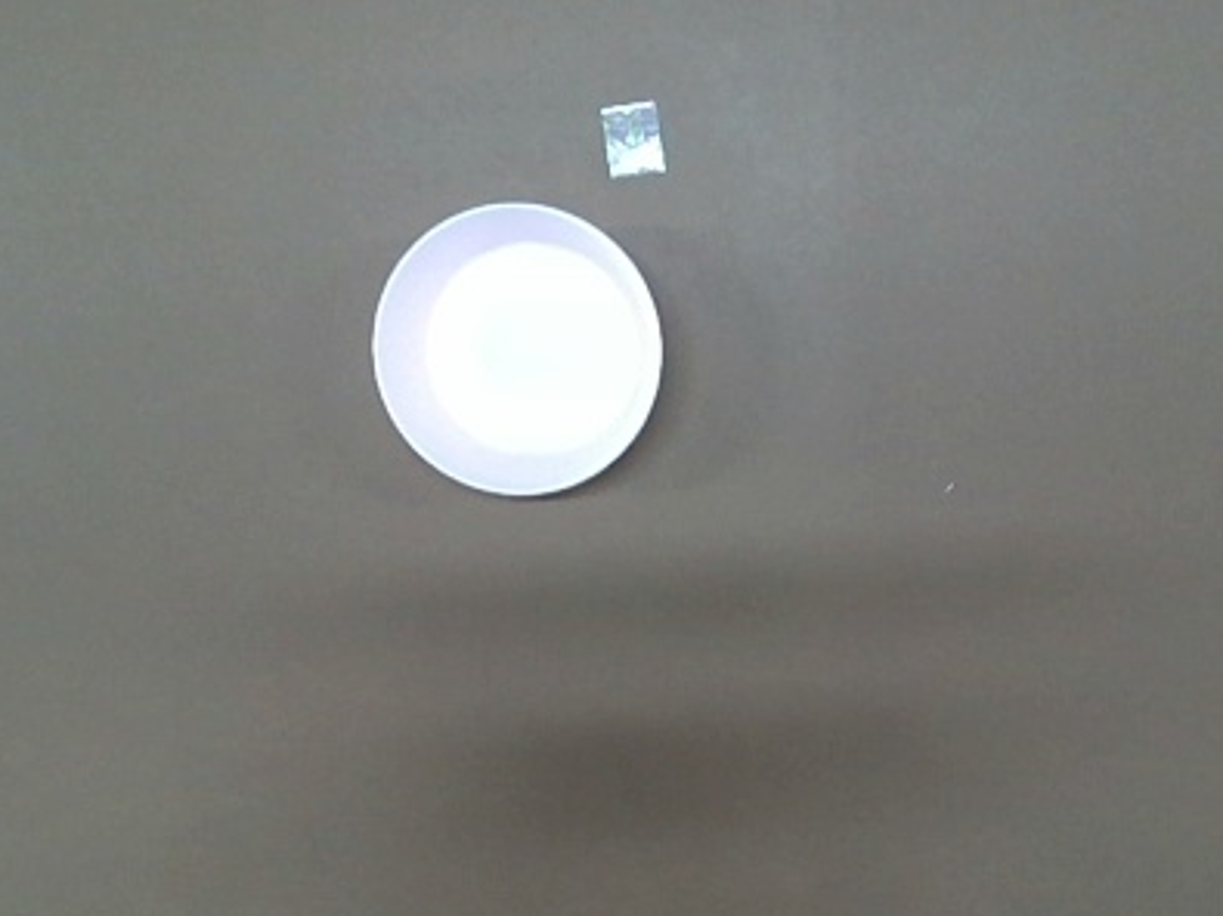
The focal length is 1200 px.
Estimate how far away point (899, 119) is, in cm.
51.4
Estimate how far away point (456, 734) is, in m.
0.569
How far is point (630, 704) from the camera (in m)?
0.564
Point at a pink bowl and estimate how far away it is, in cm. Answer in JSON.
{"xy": [521, 348], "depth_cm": 53.6}
